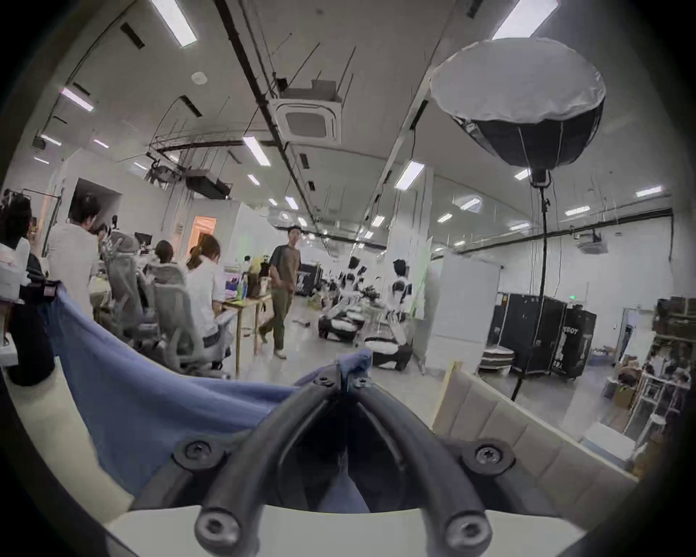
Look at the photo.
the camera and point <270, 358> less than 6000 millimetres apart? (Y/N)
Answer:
Y
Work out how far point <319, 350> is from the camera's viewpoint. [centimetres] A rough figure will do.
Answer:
Roughly 302 centimetres
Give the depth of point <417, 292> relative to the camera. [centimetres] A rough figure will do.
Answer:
Roughly 342 centimetres
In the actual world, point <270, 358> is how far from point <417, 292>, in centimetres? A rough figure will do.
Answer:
Roughly 254 centimetres
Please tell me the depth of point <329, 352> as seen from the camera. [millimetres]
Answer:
Roughly 2984 millimetres
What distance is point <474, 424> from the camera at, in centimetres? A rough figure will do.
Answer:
Roughly 54 centimetres
